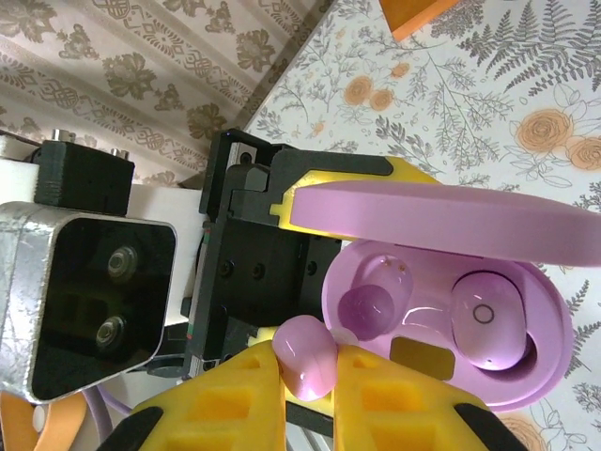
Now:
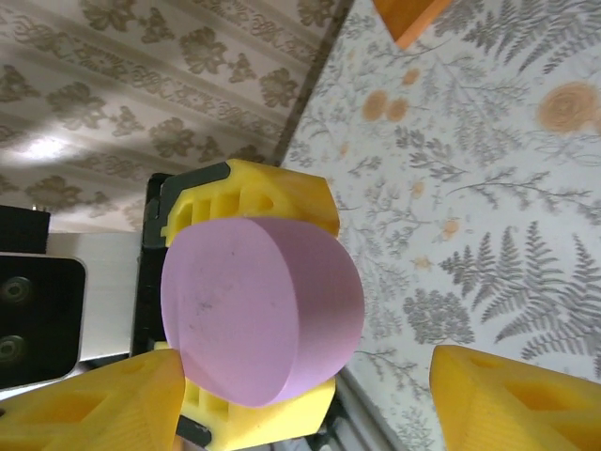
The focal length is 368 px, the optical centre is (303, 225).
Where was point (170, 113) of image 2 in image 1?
[132, 47]
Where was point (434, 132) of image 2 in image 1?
[416, 128]
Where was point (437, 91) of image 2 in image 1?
[424, 90]
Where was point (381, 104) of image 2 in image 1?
[365, 91]
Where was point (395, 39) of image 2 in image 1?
[392, 29]
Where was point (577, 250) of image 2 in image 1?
hidden
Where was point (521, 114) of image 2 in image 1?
[502, 128]
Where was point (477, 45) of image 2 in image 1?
[471, 54]
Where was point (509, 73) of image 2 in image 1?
[497, 88]
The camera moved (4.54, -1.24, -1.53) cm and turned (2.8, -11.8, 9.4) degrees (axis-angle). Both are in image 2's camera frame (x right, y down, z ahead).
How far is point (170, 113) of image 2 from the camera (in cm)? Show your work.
Match in image 1: (132, 47)
Lens distortion: small
Corrected for the turn = (132, 47) rotated by (-2.8, 11.8, -9.4) degrees = (197, 102)
Shift in x = 197 - 170 = 27 px
Pixels from centre = 197 - 303 = -106 px
Depth = (focal length * move right - pixels from centre * move ahead) / shift = (368 * 4.54 - (-106) * (-1.53)) / 27 = (1670.72 - 162.18) / 27 = 1508.54 / 27 = 55.9 cm
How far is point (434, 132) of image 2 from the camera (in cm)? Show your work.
Match in image 1: (416, 128)
Lens distortion: small
Corrected for the turn = (416, 128) rotated by (-2.8, 11.8, -9.4) degrees = (485, 115)
Shift in x = 485 - 434 = 51 px
Pixels from centre = 485 - 303 = 182 px
Depth = (focal length * move right - pixels from centre * move ahead) / shift = (368 * 4.54 - 182 * (-1.53)) / 51 = (1670.72 - (-278.46)) / 51 = 1949.18 / 51 = 38.2 cm
